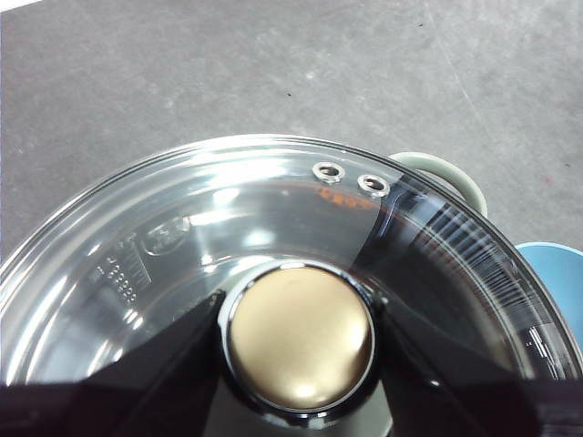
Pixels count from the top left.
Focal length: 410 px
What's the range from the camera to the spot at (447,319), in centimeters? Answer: 19.7 centimeters
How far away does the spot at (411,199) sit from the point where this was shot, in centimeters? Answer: 20.1 centimeters
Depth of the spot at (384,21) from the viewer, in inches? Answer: 20.7 inches
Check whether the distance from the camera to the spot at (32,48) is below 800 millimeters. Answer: yes
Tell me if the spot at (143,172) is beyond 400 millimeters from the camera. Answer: no
